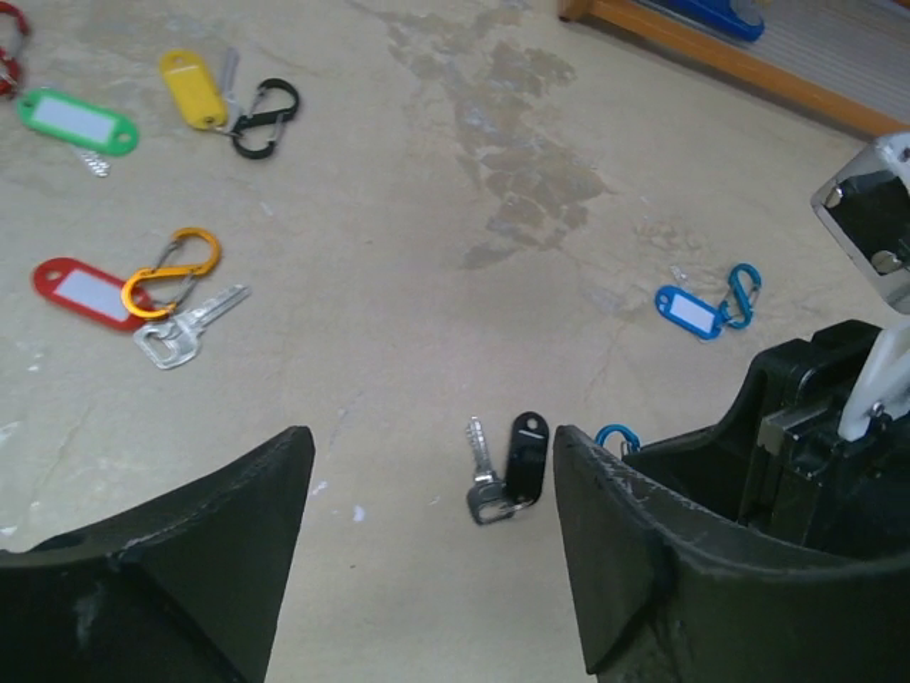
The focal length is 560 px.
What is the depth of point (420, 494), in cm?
26.7
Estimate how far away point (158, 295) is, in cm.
25.2
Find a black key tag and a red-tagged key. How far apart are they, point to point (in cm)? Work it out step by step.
Black key tag: pixel (529, 441), depth ≈ 28.8 cm
Red-tagged key: pixel (67, 283), depth ≈ 23.9 cm
Offset across the image ≈ 22.1 cm
Depth offset = 28.8 − 23.9 = 4.9 cm
Straight-line distance = √(offset across the image² + depth offset²) = √(22.1² + 4.9²) = 22.6 cm
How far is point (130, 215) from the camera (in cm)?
25.8
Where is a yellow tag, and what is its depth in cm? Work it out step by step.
Position in the image: (185, 71)
Edges: (175, 99), (213, 80)
Apparent size = √((213 − 175)² + (99 − 80)²) = 42 px
Actual size ≈ 2.1 cm
Distance from the camera = focal length × actual size / apparent size = 560 × 2.1 / 42 = 28.0 cm
